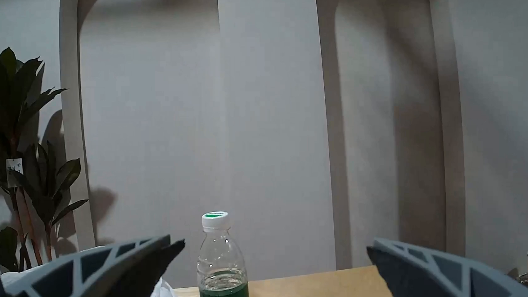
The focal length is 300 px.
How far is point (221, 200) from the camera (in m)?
1.660
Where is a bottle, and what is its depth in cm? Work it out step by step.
Pixel: (220, 261)
Edges: (199, 290), (247, 284)
Size in the image = √((247 - 199)² + (290 - 284)²) = 48 px
Physical size ≈ 5.7 cm
Depth = focal length · physical size / size in the image = 300 · 5.7 / 48 = 35.6 cm
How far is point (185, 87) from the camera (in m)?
1.620
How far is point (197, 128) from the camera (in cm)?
163.4
